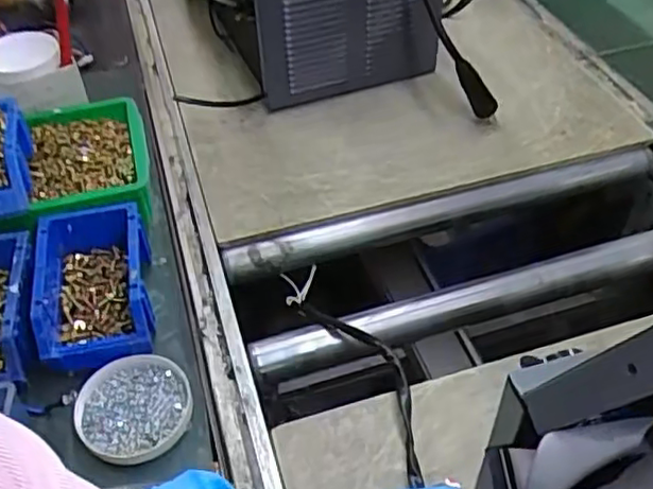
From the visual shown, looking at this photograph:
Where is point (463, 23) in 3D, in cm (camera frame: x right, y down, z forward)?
(24.1, -38.9, 118.6)

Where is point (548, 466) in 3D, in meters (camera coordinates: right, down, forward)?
(0.101, 0.101, 0.305)

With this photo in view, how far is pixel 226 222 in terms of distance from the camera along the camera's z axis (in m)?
0.839

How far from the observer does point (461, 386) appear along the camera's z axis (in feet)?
2.182

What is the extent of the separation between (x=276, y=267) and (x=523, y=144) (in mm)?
386

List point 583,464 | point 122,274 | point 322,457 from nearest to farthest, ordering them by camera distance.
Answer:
point 583,464 → point 322,457 → point 122,274

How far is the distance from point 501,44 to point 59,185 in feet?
2.474

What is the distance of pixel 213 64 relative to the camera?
1058 millimetres

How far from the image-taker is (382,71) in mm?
1042

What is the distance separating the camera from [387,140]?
3.007ft

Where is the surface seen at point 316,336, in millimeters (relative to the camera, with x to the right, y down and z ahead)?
(-10, 100, 729)

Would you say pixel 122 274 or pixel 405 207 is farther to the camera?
pixel 405 207

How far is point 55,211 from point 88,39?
48.9 centimetres

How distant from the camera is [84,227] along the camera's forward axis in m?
0.712

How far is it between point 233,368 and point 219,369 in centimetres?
1.4

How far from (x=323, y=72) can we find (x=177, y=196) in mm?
307

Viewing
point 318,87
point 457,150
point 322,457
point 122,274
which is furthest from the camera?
point 318,87

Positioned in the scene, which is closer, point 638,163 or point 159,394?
point 159,394

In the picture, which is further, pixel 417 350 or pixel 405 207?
pixel 417 350

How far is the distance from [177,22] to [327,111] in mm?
339

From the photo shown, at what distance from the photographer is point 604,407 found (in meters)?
0.267

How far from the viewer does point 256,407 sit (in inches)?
25.69

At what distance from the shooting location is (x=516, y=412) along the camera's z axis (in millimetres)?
333
